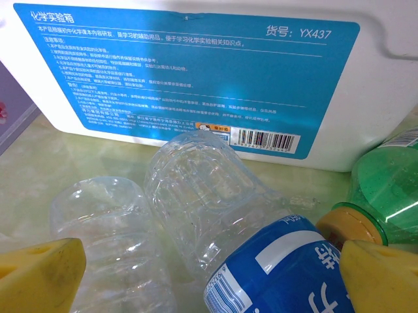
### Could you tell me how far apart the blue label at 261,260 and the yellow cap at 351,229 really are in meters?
0.06

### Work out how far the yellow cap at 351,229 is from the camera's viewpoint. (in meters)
0.13

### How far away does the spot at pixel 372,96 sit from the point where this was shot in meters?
0.14

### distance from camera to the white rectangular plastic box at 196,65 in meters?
0.15

